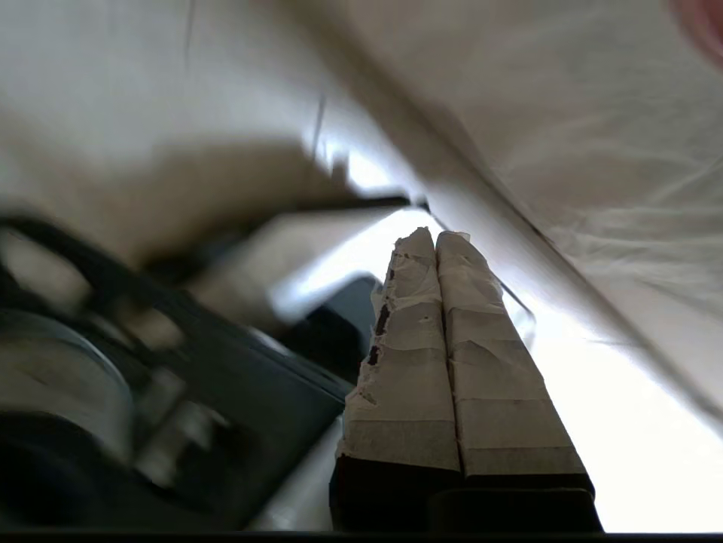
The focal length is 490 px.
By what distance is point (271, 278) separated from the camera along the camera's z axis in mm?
494

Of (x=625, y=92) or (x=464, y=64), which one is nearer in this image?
(x=625, y=92)

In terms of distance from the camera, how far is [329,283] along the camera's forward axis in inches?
20.19

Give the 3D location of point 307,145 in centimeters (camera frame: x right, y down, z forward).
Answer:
(-7.5, -17.9, 70.2)

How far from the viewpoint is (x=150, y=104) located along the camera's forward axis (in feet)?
2.046

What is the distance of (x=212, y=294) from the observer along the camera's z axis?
0.487 m

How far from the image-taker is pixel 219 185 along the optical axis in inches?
26.67

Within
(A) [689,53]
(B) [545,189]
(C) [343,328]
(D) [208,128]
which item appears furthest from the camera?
(D) [208,128]

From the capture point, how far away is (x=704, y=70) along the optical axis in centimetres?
28.4

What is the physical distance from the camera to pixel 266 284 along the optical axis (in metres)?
0.494

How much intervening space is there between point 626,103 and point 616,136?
3.3 cm

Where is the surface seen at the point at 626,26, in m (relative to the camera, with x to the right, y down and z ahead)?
(0.152, -0.141, 0.270)

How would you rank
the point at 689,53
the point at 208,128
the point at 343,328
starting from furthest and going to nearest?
the point at 208,128 → the point at 343,328 → the point at 689,53

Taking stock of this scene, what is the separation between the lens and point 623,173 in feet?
1.219

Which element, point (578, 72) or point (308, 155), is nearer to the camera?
point (578, 72)

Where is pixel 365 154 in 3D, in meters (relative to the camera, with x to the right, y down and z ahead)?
(0.008, -0.174, 0.731)

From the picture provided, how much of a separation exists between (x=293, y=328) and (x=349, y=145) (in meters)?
0.297

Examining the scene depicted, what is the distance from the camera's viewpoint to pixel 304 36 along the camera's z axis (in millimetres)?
654

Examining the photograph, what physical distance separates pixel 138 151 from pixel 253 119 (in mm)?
150

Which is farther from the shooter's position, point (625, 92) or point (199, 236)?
point (199, 236)

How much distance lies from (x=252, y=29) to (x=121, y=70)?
6.56 inches

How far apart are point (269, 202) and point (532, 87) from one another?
44.4 centimetres

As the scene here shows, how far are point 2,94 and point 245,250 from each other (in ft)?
1.136
